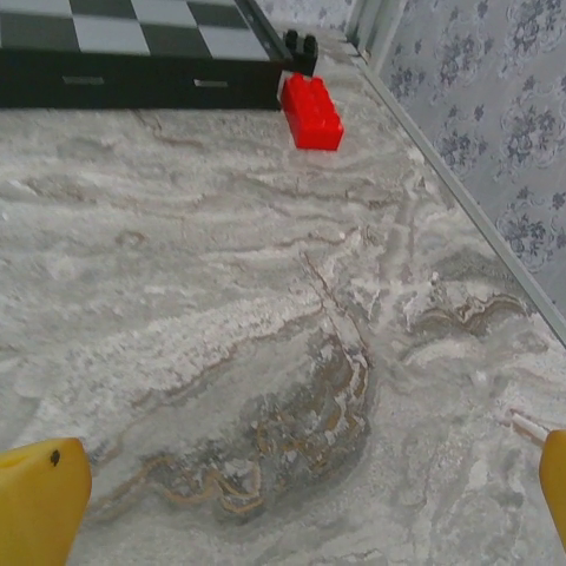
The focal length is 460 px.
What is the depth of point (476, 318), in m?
0.276
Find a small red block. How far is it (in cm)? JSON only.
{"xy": [311, 113], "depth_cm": 33.0}
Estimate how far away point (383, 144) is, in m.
0.366
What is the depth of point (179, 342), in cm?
21.5
